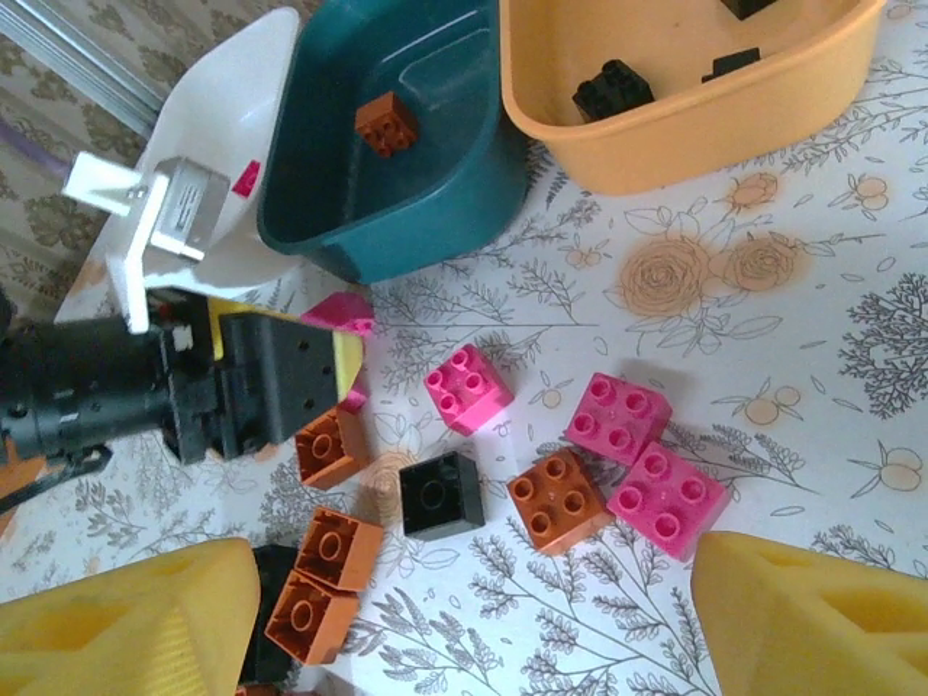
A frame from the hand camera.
A hand reaching in from which edge of the photo is less likely to knock the orange rounded plastic tray at x=682, y=145, left or right?
=> left
To put the orange rounded plastic tray at x=682, y=145 dead centre, is aiming the camera a bit more to the left the correct fix?
=> no
